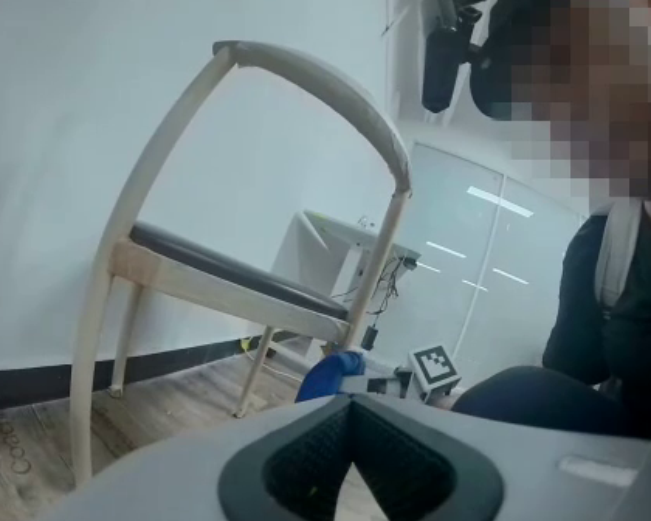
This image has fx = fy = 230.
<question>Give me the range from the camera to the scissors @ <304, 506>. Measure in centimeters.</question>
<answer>no scissors visible</answer>
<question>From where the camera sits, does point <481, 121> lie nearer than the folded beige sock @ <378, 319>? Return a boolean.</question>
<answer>not in this picture</answer>
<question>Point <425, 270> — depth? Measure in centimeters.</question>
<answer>205.9 centimetres</answer>
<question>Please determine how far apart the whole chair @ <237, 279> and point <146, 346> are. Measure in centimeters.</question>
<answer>50.2 centimetres</answer>
